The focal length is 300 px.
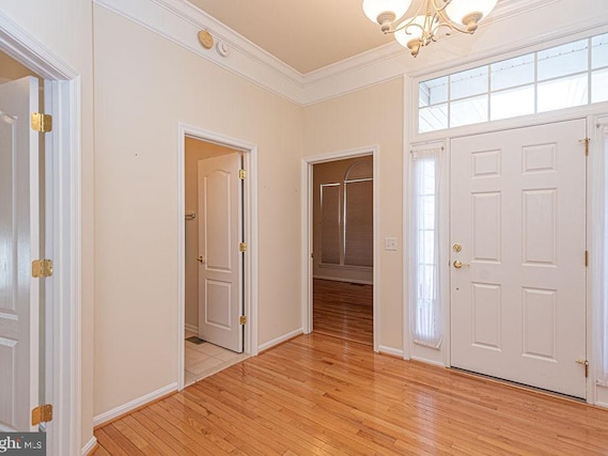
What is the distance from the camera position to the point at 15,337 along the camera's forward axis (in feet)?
5.57

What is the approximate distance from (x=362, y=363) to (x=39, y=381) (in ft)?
8.14

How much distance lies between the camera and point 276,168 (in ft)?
11.7

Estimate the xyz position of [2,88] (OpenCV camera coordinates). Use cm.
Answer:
(-173, -81, 180)

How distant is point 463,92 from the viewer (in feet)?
9.21

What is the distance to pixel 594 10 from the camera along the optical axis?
7.19 feet

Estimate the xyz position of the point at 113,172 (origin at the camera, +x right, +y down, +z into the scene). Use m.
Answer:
(-1.34, -0.39, 2.19)

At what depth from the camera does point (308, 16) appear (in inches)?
105

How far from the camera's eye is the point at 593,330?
220cm

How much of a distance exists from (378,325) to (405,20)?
9.99 feet

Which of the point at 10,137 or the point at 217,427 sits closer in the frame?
the point at 10,137

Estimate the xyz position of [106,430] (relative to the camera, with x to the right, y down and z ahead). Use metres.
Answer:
(-1.32, 1.36, 2.07)

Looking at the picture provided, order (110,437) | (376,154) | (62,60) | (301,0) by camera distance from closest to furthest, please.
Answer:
(62,60) → (110,437) → (301,0) → (376,154)

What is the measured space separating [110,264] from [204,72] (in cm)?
186

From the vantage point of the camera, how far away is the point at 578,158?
2251 mm

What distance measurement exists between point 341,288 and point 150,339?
469cm

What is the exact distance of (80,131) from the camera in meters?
1.81

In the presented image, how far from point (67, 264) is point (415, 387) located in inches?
105

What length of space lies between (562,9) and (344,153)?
7.08ft

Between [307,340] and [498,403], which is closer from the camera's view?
[498,403]

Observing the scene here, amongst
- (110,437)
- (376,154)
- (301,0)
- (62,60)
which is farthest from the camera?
(376,154)

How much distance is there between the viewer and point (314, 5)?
2529mm

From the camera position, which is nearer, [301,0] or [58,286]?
[58,286]
